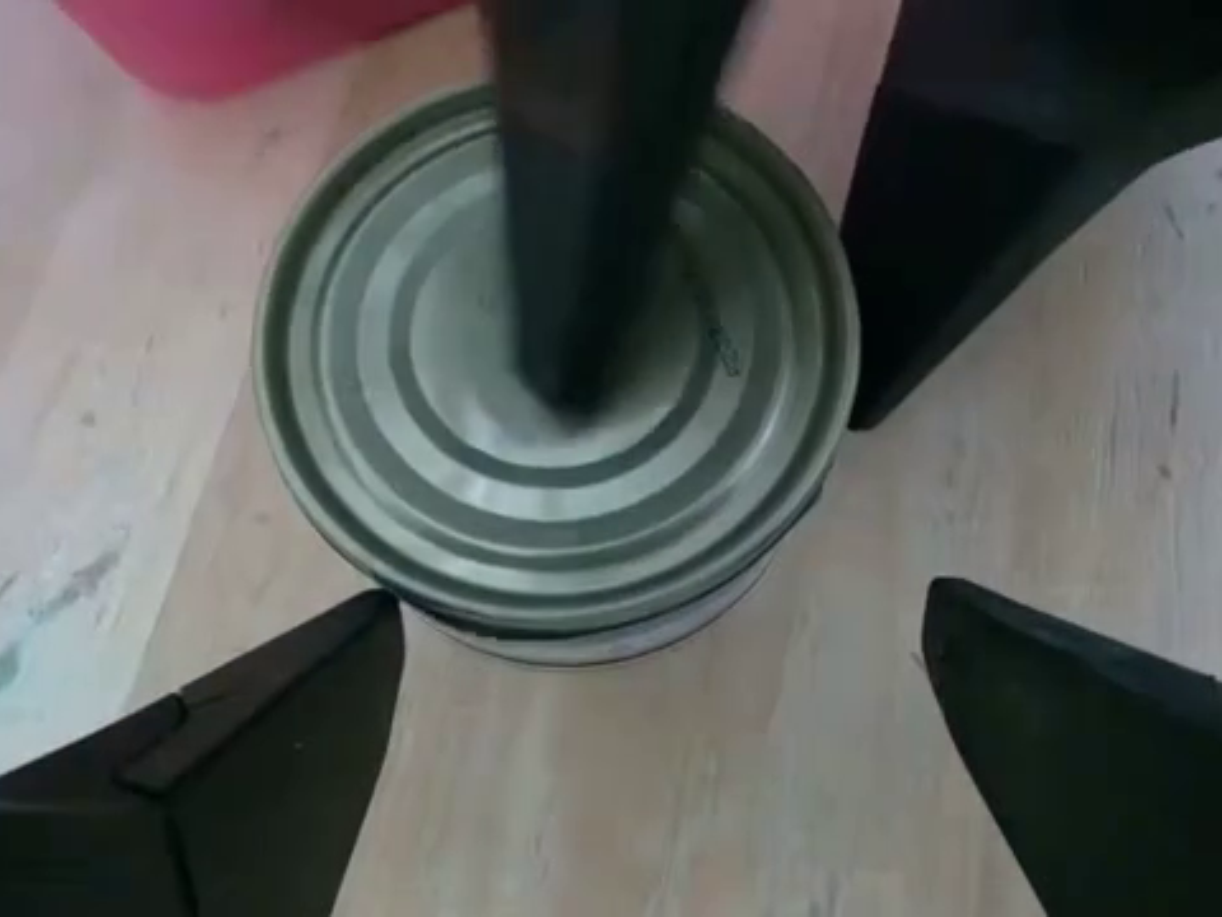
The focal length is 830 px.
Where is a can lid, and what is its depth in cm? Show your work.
Position in the image: (546, 523)
Edges: (255, 339), (850, 396)
Span in the image = √((850 − 255)² + (396 − 339)²) = 598 px
Real span ≈ 5.8 cm
Distance from the camera = focal length × real span / span in the image = 830 × 5.8 / 598 = 8.1 cm
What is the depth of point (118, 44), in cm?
16.0
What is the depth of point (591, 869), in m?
0.129
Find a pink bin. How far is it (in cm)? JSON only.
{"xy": [202, 49], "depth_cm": 16.3}
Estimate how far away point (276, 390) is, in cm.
8.1
